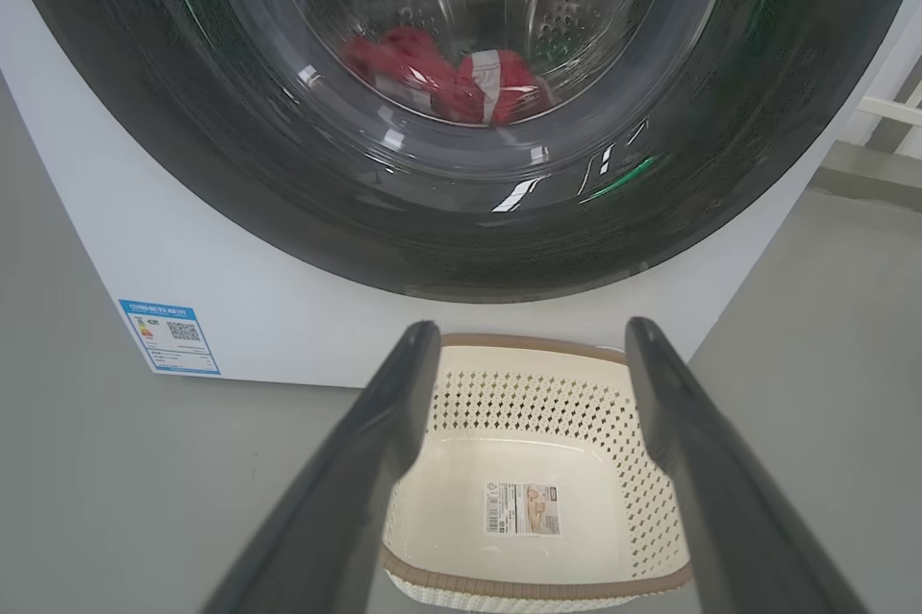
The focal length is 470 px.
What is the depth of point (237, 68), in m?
0.300
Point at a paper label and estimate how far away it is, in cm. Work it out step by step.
Location: (520, 504)
Edge pixels: (485, 509), (559, 509)
Span in the image = 559 - 485 = 74 px
Real span ≈ 8.2 cm
Depth = focal length · real span / span in the image = 470 · 8.2 / 74 = 52.1 cm
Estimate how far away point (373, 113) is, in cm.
37.8
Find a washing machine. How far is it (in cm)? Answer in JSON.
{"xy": [474, 125], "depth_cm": 42.6}
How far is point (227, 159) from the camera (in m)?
0.316
